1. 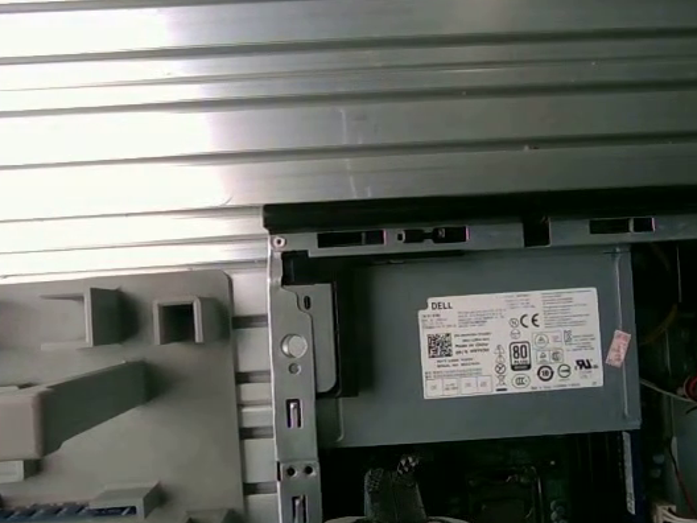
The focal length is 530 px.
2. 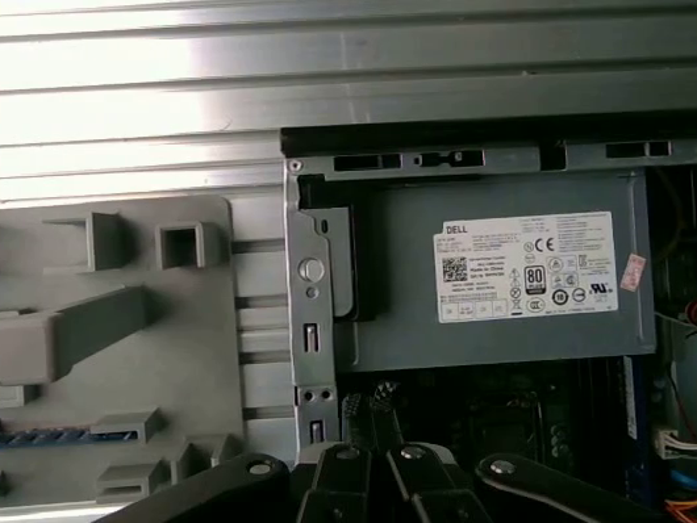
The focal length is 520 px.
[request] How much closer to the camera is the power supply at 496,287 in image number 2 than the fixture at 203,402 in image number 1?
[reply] 0.149 meters.
